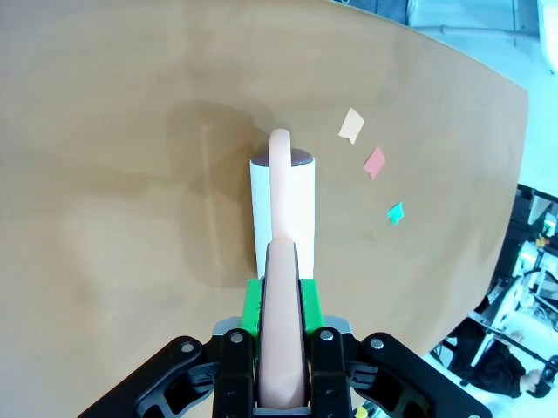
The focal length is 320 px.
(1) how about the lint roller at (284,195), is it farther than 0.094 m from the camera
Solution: yes
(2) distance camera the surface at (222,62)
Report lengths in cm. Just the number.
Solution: 18.2
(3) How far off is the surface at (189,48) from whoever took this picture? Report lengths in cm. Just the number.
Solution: 16.8
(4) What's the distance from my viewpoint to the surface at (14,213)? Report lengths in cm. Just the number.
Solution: 13.9
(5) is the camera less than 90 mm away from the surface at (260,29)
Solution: no
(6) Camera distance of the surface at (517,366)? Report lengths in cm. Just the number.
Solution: 160.3
